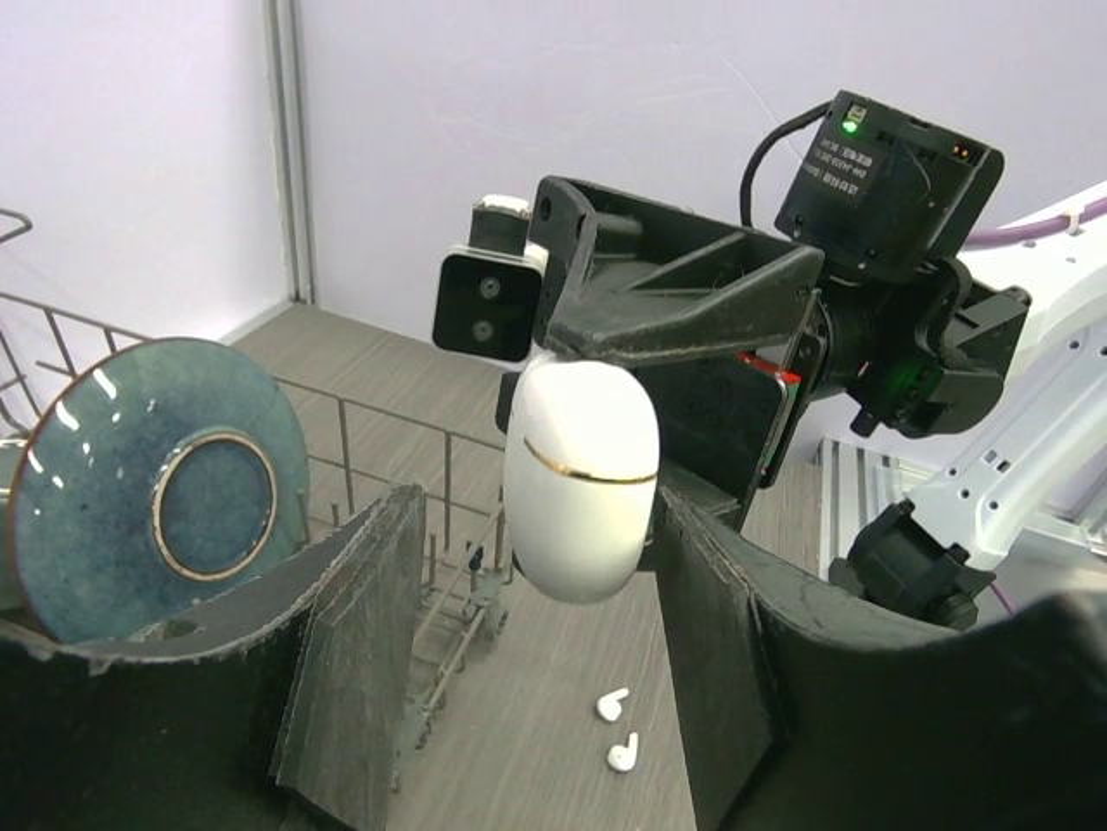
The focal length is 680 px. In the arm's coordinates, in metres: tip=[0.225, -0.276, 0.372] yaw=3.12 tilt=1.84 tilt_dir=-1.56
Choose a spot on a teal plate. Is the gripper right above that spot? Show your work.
Teal plate: pixel (159, 485)
Spot straight below the gripper: (540, 502)
Error right in the image ≈ -0.204 m
Error up in the image ≈ 0.188 m
Image right, in the arm's axes = (cos(yaw), sin(yaw)) = (cos(3.12), sin(3.12)) = (-1.000, 0.022)
Image up, in the arm's axes = (-sin(yaw), cos(yaw)) = (-0.022, -1.000)
Move = error right × image right + error up × image up = -0.204 × (-1.000, 0.022) + 0.188 × (-0.022, -1.000) = (0.200, -0.192) m
Target = tip + move = (0.225, -0.276) + (0.200, -0.192) = (0.425, -0.468) m
Length of the move = √(0.200² + (-0.192)²) = 0.277 m
Lined up (within 0.02 m)? 0.277 ≥ 0.02, so no
